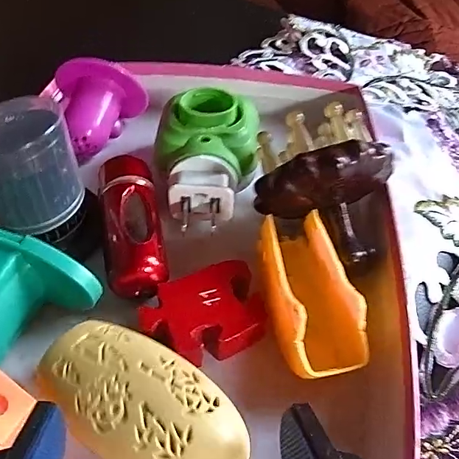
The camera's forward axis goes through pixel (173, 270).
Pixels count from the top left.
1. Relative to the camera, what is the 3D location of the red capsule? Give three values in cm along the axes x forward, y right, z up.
[17.8, -1.4, 2.1]
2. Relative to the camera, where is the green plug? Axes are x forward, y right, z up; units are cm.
[19.2, 1.6, 6.4]
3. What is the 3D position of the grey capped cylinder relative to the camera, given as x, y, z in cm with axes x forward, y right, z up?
[16.2, -5.4, 4.4]
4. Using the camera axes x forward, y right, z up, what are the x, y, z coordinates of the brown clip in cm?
[15.6, 5.8, 4.2]
